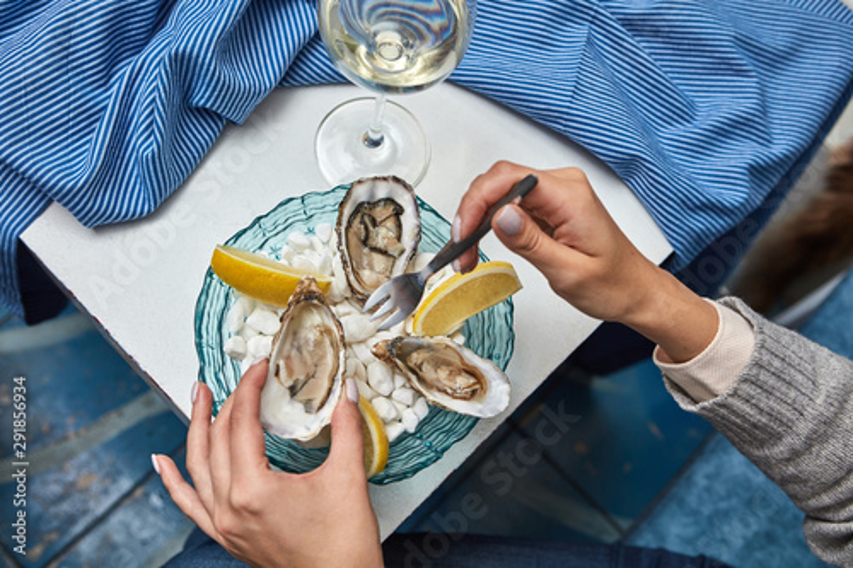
Operator: Width of the teal glass plate please.
Robot: Approx. 19.9 cm.
Operator: What is the length of the open oyster at column 304, row 367 at its widest or tallest, whichever is longer?
Robot: Approx. 10.2 cm.
Operator: I'm curious how long the lemon wedge at column 260, row 275 is.
Robot: Approx. 7.5 cm.
Operator: longest dimension the silver fork
Robot: Approx. 13.9 cm.
Operator: Taking depth into account, what's the distance between the lemon wedge at column 260, row 275 and the silver fork at column 415, row 282?
Robot: Approx. 9.8 cm.
Operator: Measure the width of the lemon wedge at column 260, row 275 from the image.
Robot: Approx. 2.6 cm.
